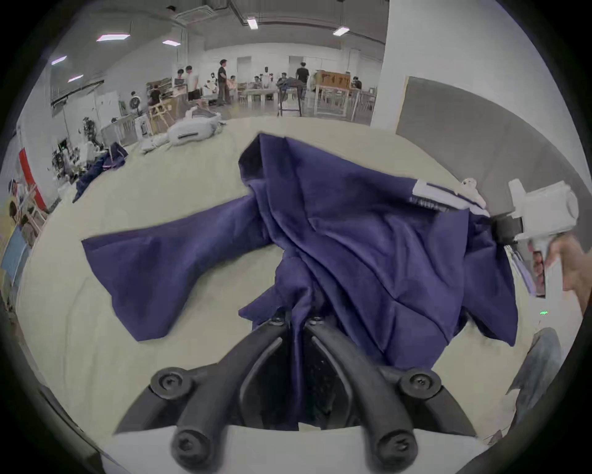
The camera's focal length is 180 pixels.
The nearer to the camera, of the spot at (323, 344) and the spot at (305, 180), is the spot at (323, 344).
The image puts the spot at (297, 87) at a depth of 206.9 cm.
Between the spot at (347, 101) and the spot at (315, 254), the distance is 476.3 cm.
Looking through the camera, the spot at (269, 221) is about 19.5 cm away.
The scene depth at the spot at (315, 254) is 16.7 cm.
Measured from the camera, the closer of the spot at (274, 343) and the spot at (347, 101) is the spot at (274, 343).
